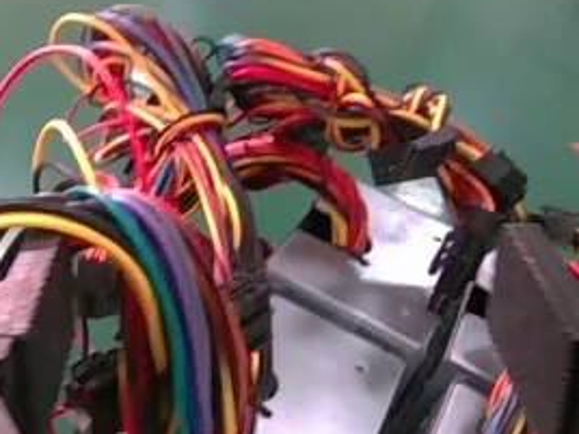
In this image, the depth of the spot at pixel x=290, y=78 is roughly 12.5 in.
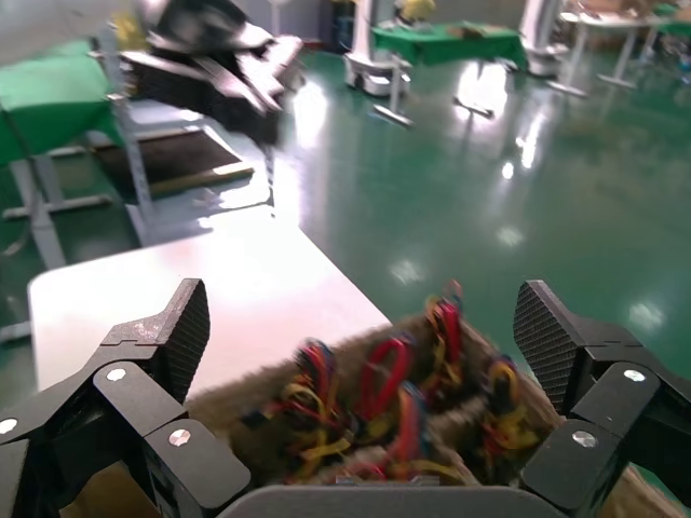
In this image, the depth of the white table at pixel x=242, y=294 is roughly 34.0 in.
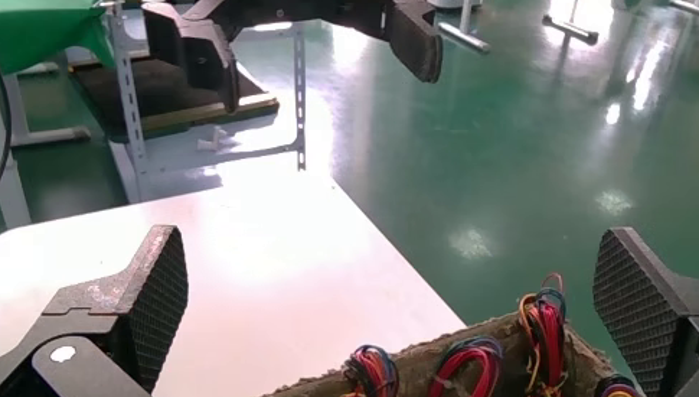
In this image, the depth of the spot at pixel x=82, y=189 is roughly 83.1 in.
